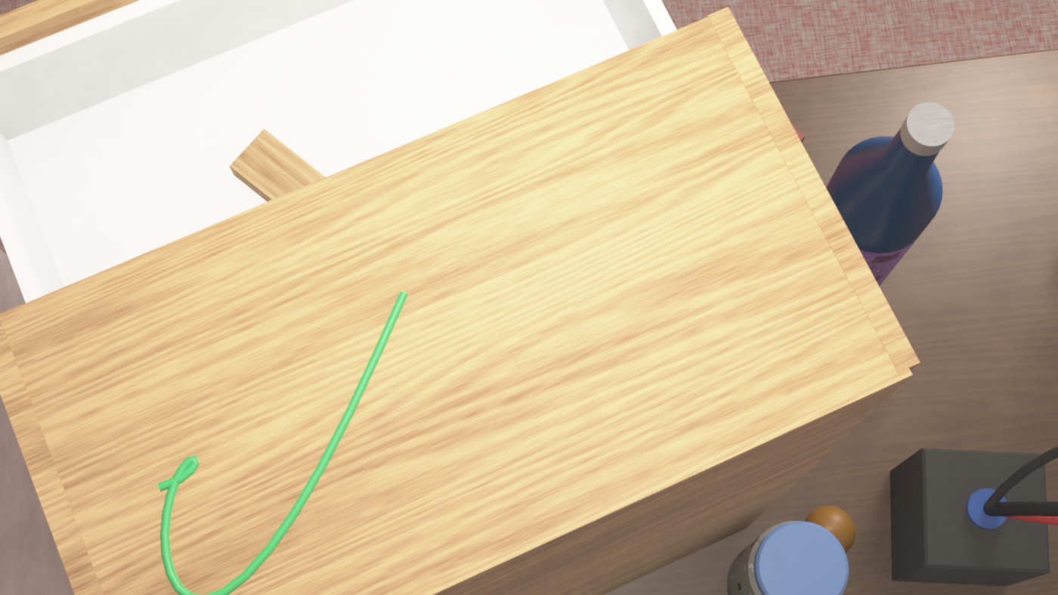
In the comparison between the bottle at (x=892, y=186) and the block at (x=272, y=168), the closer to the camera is the block.
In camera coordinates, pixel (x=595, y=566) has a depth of 90.8 cm.
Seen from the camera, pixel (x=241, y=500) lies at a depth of 67.5 cm.
